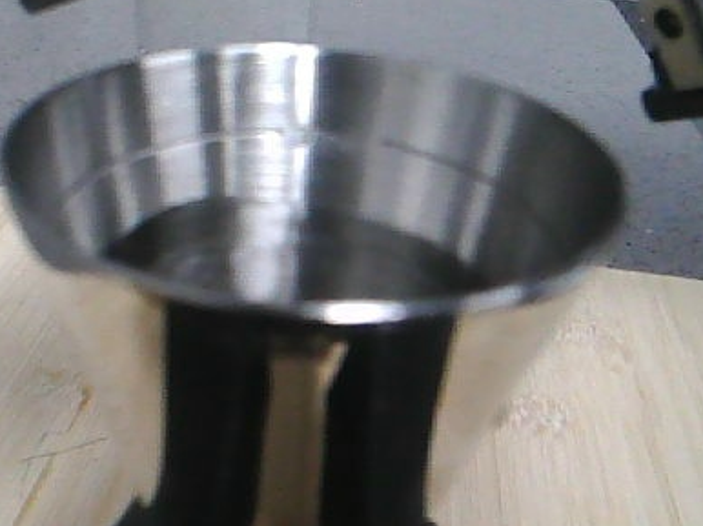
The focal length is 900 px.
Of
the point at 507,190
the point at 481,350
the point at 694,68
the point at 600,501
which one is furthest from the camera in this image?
the point at 600,501

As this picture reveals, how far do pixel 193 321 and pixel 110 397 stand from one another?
0.057ft

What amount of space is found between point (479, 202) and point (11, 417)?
0.171 metres

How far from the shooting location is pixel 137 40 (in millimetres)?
527

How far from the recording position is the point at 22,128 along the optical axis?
0.216 feet

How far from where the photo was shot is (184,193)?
0.080 m

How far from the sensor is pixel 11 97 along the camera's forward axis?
432 mm

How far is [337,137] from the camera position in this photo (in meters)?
0.083

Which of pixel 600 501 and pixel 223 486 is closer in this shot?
pixel 223 486

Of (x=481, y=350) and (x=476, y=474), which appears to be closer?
(x=481, y=350)

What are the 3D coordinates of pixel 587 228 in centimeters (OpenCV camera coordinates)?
(1.7, -0.2, 6.6)

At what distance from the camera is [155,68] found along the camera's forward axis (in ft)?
0.252

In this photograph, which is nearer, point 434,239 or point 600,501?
point 434,239

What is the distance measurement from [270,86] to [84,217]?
0.021 meters

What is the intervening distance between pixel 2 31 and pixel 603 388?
413mm

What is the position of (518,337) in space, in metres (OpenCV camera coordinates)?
(0.010, 0.004, 0.054)

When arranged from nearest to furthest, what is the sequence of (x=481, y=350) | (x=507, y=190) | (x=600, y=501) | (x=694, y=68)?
(x=481, y=350), (x=507, y=190), (x=694, y=68), (x=600, y=501)

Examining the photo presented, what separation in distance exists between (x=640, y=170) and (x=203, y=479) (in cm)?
41.4

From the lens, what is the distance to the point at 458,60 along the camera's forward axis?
1.825ft

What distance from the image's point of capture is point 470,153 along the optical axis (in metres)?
0.080

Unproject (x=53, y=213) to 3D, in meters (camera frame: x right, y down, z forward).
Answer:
(-0.023, -0.004, 0.067)

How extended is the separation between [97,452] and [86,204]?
151 mm

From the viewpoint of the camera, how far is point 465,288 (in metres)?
0.080
